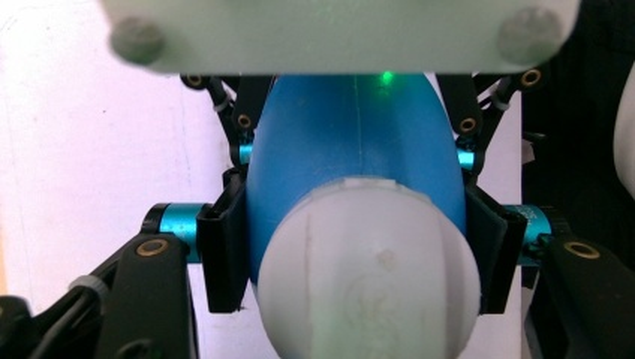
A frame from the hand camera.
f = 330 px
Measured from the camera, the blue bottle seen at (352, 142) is 0.07 m away.
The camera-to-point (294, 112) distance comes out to 0.07 m.
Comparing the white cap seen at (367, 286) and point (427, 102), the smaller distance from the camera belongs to the white cap seen at (367, 286).
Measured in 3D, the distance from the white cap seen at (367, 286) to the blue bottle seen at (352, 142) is 0.03 m.
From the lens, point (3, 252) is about 0.33 m away.
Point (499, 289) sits 0.08 m from the camera.
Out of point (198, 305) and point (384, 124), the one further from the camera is point (198, 305).
